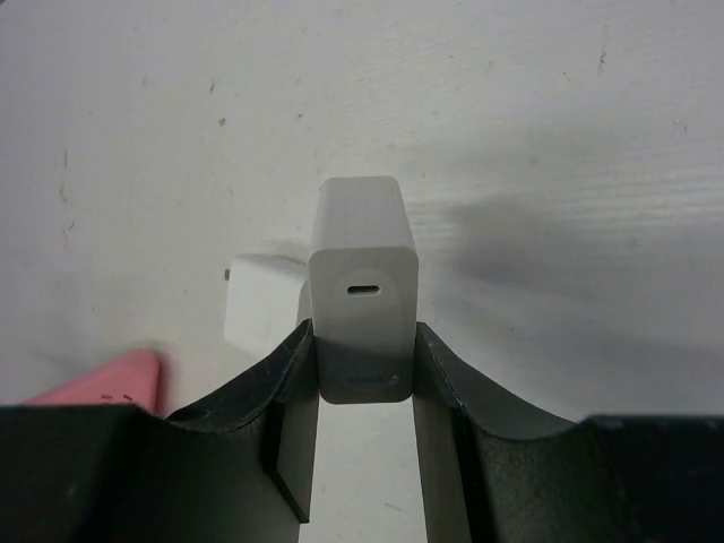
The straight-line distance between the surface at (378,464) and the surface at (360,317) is 14.6 cm.
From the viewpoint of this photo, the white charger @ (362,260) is 10.9 cm away.
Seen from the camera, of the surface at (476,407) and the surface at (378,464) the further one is the surface at (378,464).
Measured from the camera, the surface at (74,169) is 43.2 cm away.
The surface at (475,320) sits 19.9 cm from the camera.
